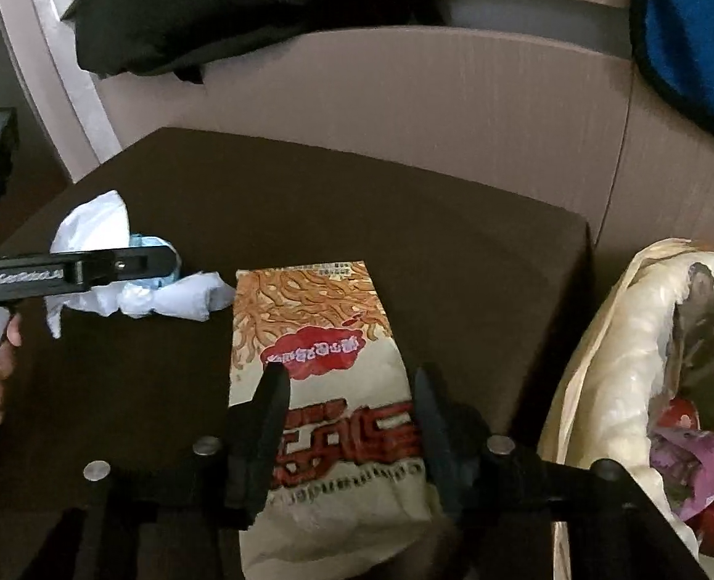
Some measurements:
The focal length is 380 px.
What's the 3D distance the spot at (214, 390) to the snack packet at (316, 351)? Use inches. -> roughly 2.5 inches
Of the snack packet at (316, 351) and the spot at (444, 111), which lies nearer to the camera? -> The snack packet at (316, 351) is closest.
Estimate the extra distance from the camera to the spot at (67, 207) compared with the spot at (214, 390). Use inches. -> 7.6 inches behind.
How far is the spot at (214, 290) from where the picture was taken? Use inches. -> Close to 8.1 inches.
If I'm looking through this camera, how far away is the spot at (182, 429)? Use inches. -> Depth: 6.4 inches.
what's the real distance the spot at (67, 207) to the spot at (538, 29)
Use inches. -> roughly 20.4 inches
